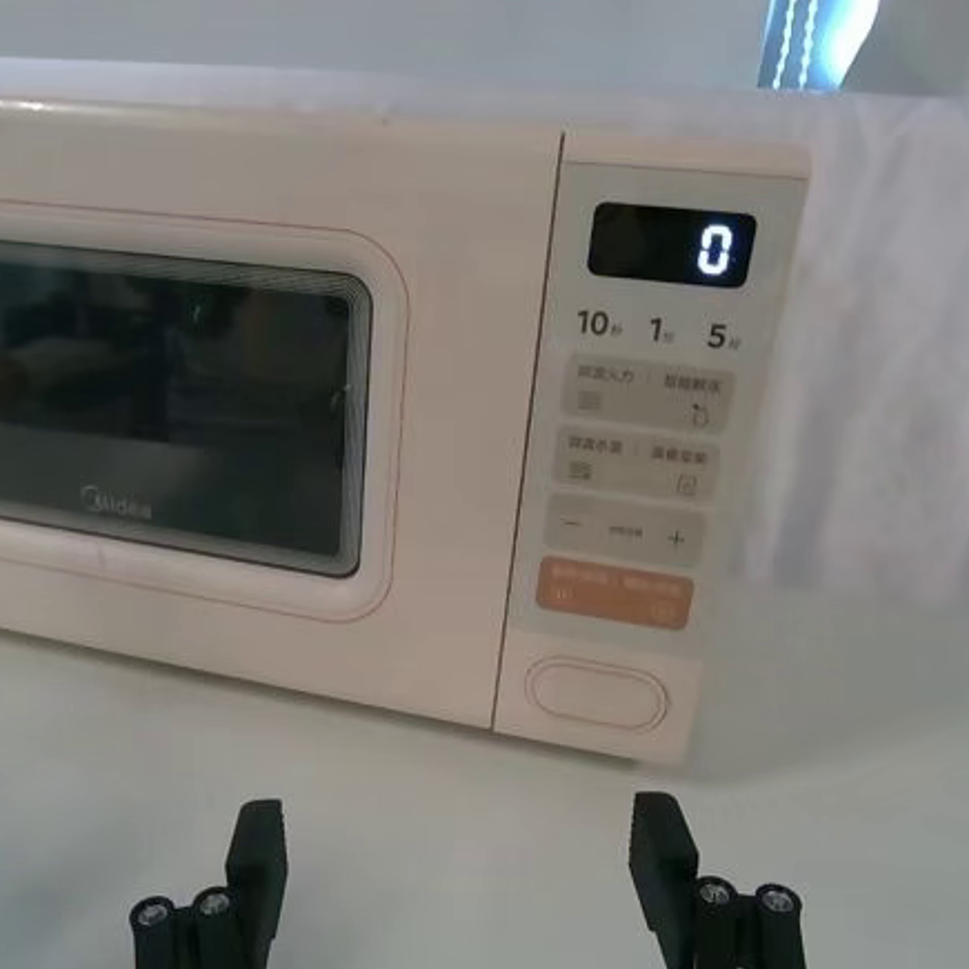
<question>what depth is the button located at (583,692) at
Measure in cm.</question>
<answer>35.9</answer>
